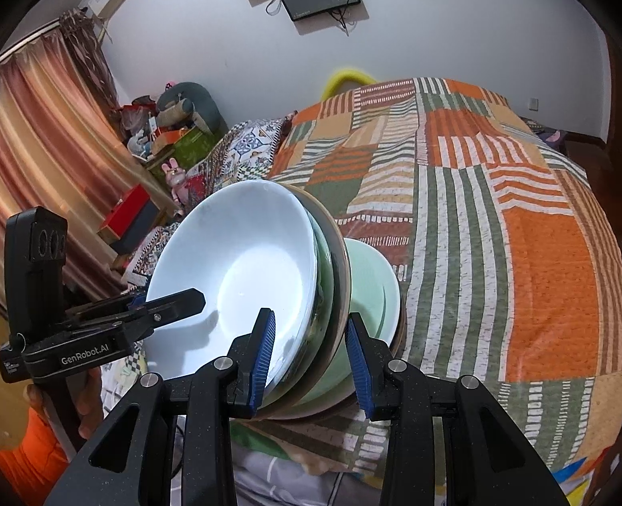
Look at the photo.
<question>The white bowl at column 233, row 281 vs the spot at pixel column 226, row 64: is the first one farther from the camera? Yes or no?</question>
<answer>no</answer>
<question>Let me know the depth of the patchwork quilt at column 494, row 216. Spell it out.</question>
<answer>eight inches</answer>
<question>Of the tan-rimmed plate at column 342, row 273 and the spot at pixel column 184, row 179, which one is farther from the camera?</question>
<answer>the spot at pixel column 184, row 179</answer>
<question>How far are the patchwork quilt at column 494, row 216 and the spot at pixel column 372, row 248 from each other? Spell it out.</question>
<answer>six inches</answer>
<question>Guess how far the pale green bowl at column 370, row 289 is from the lens. Spell it out.</question>
<answer>eight inches</answer>
<question>how far apart the spot at pixel column 299, row 413 and the tan-rimmed plate at column 342, row 273
Spell it out.</question>
<answer>four inches</answer>
<question>What is the distance between the camera and the spot at pixel column 273, row 222? Spell it out.</question>
<answer>six inches</answer>
